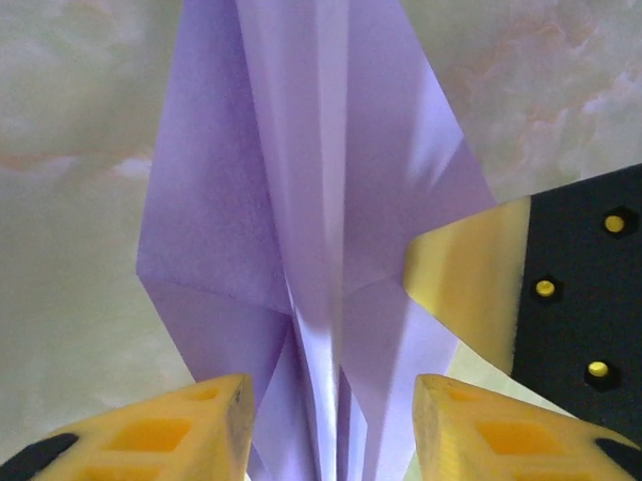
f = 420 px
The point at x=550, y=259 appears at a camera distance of 8 cm.
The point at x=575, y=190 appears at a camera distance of 8 cm.
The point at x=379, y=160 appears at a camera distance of 13 cm.
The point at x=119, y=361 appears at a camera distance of 11 cm.
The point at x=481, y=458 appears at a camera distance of 6 cm.
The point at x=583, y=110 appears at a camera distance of 17 cm.
